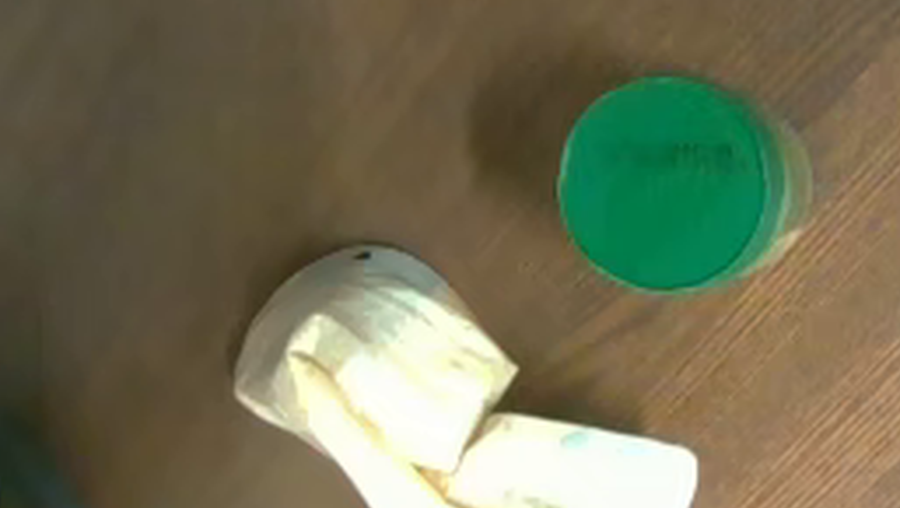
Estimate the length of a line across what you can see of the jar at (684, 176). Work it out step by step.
Physical size ~ 6.4 cm
Opposite edges: (684, 78), (684, 292)
Size in pixels = 292 - 78 = 214 px
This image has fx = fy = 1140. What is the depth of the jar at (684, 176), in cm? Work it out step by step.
Depth = focal length * physical size / size in pixels = 1140 * 6.4 / 214 = 34.1 cm
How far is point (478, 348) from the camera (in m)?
0.435
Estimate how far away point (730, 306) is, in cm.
42.2
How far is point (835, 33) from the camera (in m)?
0.406
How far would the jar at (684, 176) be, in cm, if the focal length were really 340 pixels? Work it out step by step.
Depth = focal length * physical size / size in pixels = 340 * 6.4 / 214 = 10.2 cm
